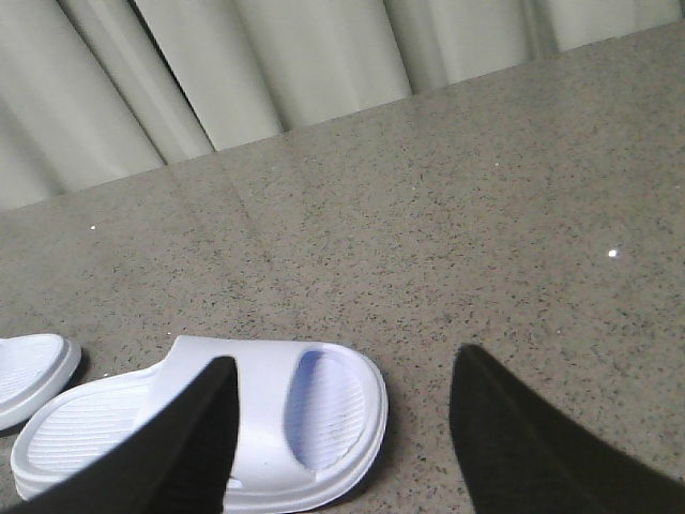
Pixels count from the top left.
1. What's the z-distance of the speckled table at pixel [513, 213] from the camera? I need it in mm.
395 millimeters.
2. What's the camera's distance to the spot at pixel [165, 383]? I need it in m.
0.281 meters.
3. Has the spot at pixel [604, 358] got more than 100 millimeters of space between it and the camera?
Yes.
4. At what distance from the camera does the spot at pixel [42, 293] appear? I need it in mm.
535 millimeters.
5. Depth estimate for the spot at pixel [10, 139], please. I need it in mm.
710 millimeters.
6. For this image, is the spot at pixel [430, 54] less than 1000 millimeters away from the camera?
Yes.
